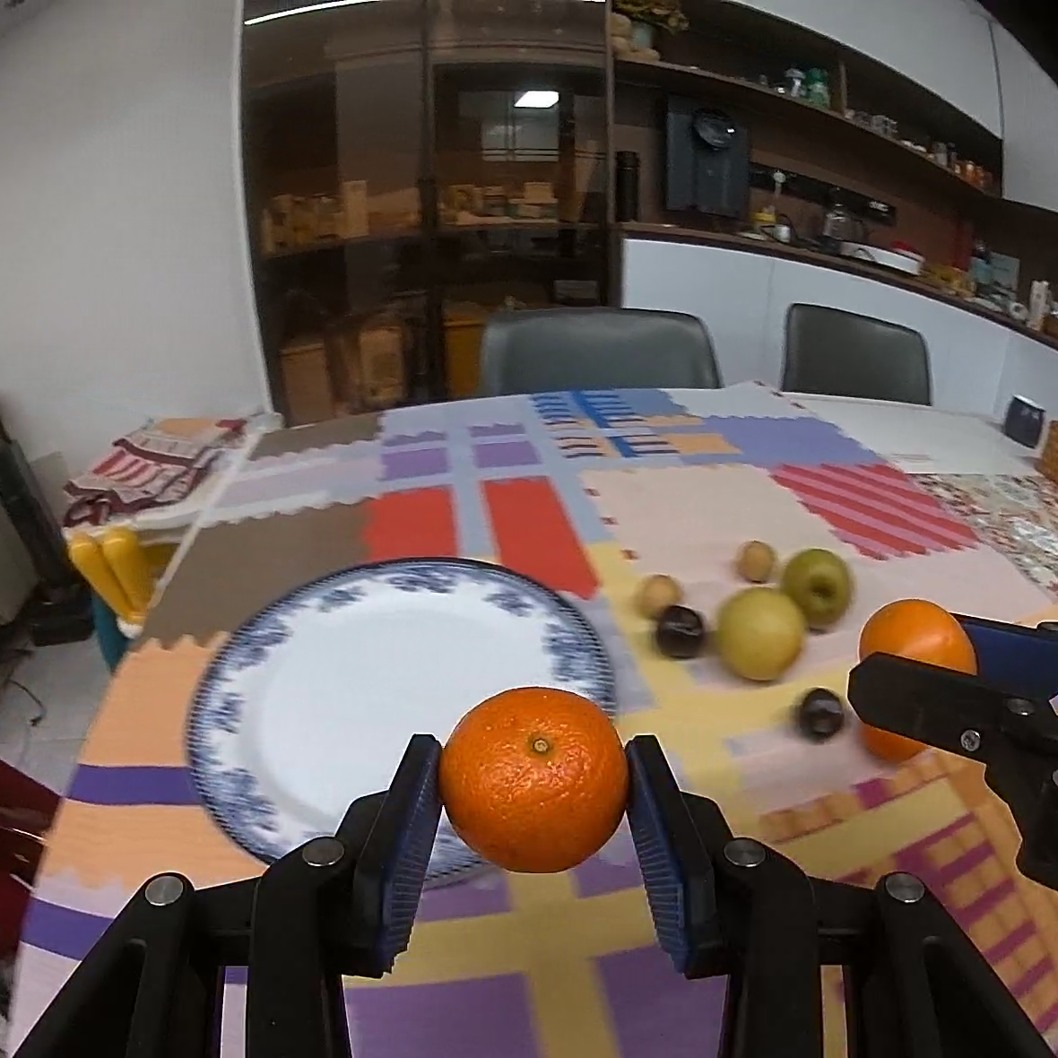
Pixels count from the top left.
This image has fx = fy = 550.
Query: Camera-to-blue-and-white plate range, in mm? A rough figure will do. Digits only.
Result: 263
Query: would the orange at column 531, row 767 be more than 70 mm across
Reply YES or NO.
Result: NO.
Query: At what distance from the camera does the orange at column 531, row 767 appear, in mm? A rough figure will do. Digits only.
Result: 100
